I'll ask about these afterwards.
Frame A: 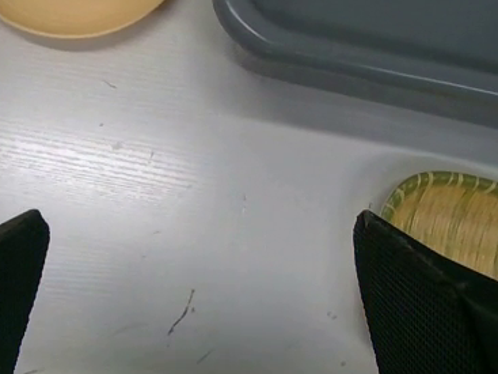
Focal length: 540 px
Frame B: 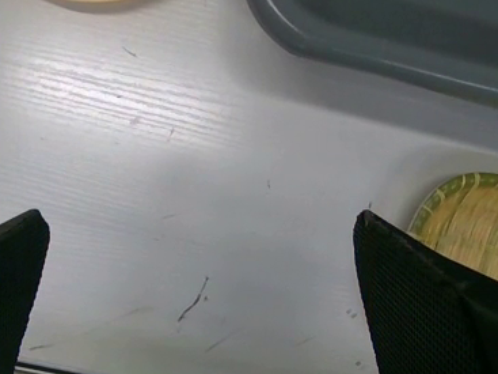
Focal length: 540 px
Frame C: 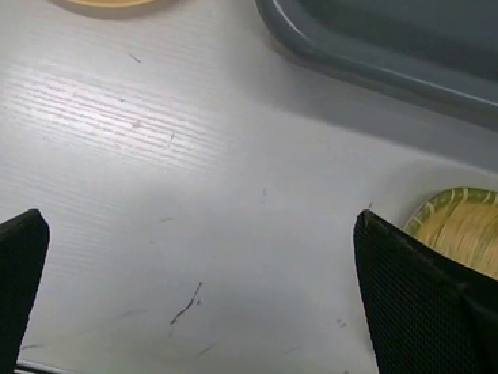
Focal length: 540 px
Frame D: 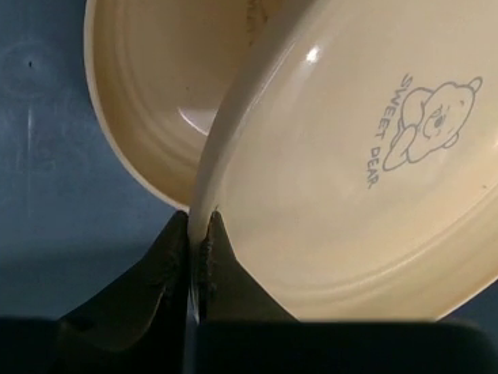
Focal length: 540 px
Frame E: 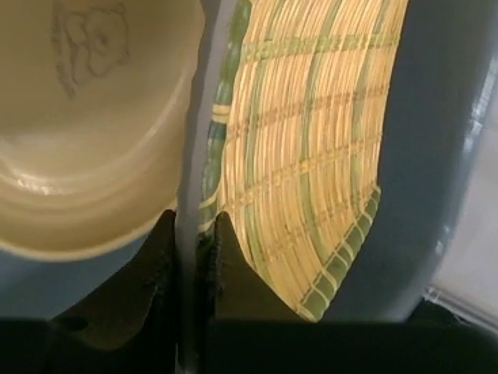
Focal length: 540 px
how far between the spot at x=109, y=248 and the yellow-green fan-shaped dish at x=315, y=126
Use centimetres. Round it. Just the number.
12
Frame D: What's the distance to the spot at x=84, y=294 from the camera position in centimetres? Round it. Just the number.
30
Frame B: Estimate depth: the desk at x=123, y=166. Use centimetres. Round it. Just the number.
40
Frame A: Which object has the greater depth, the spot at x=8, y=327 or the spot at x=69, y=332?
spot at x=69, y=332
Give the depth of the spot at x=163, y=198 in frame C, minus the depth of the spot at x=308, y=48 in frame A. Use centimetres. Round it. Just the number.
10
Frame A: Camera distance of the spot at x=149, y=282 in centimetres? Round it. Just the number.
43
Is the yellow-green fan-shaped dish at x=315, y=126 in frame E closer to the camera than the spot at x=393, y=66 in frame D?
No
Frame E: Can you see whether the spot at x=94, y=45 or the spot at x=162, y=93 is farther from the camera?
spot at x=162, y=93
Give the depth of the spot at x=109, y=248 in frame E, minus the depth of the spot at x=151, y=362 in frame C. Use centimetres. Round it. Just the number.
-15
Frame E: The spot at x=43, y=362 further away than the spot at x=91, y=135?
No
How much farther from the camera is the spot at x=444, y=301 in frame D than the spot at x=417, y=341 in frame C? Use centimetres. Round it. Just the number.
13
